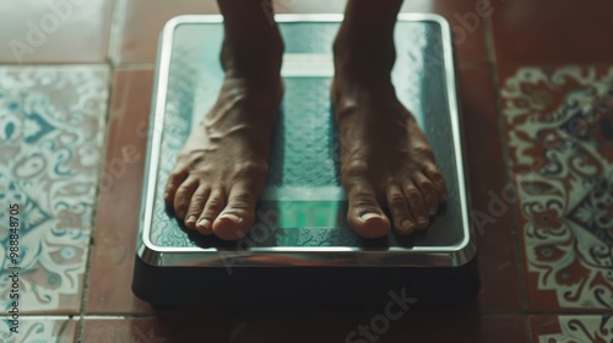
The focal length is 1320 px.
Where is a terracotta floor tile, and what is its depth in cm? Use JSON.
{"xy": [120, 195], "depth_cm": 132.1}
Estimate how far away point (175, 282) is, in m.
1.20
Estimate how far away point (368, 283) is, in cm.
120.2
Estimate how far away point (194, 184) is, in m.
1.23
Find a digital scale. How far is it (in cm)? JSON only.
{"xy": [304, 180], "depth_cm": 124.9}
